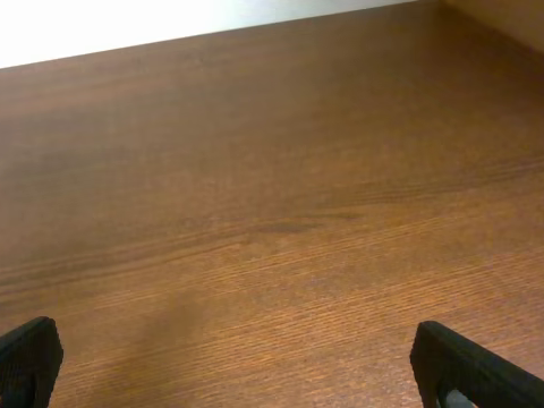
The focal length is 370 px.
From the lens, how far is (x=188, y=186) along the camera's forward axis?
351 mm

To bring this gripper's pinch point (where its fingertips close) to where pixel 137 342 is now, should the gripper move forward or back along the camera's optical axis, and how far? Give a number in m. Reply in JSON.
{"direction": "forward", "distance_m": 0.153}

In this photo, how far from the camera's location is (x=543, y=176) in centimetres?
37.3

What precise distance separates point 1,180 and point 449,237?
42.7 centimetres

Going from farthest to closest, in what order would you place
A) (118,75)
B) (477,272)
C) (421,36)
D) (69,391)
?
(421,36), (118,75), (477,272), (69,391)

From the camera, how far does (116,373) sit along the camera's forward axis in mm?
233

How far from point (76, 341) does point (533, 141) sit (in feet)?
1.543

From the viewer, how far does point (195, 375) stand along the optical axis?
0.235 m

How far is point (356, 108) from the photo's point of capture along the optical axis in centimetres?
44.6

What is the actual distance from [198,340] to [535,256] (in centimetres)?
26.9

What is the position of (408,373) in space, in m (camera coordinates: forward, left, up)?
(0.244, -0.087, -0.108)

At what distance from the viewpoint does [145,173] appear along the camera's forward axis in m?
0.361

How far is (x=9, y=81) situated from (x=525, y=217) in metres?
0.637

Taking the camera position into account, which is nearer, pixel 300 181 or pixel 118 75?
pixel 300 181

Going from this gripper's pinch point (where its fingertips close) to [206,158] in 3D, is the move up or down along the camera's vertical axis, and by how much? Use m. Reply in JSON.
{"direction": "up", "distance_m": 0.082}

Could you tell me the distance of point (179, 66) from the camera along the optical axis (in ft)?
1.682

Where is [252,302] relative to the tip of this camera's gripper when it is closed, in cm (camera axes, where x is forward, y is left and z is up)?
(17.8, 0.6, -3.8)

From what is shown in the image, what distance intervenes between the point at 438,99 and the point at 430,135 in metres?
0.078

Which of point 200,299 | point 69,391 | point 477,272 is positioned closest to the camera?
point 69,391

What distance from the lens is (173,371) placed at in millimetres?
236

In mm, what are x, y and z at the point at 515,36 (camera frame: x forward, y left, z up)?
(579, -359, 248)

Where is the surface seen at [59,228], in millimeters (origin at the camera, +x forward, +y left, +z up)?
(312, 191, -22)

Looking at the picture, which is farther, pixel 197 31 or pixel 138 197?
pixel 197 31

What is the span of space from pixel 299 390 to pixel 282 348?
28 mm

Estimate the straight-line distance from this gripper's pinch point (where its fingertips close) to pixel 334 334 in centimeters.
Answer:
18.1

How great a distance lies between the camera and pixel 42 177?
1.165 ft
